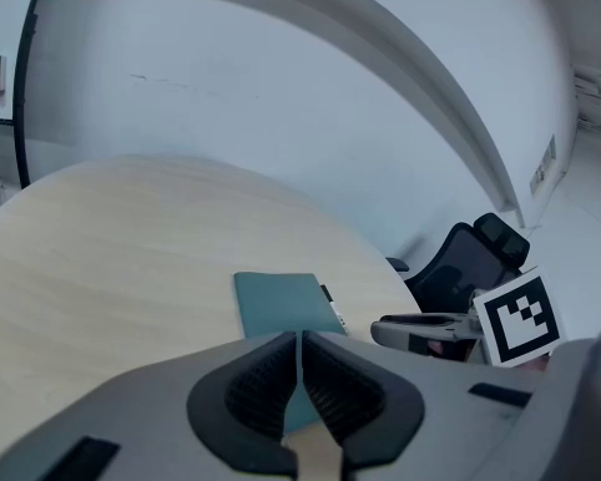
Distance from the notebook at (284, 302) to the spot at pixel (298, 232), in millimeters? 245 millimeters
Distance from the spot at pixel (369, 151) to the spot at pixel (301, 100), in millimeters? 390 millimeters
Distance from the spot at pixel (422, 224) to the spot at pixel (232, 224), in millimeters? 1290 millimeters
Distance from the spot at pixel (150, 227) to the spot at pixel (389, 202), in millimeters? 1095 millimeters
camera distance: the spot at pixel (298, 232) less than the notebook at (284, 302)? no
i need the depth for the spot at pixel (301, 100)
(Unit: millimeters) 632 millimeters
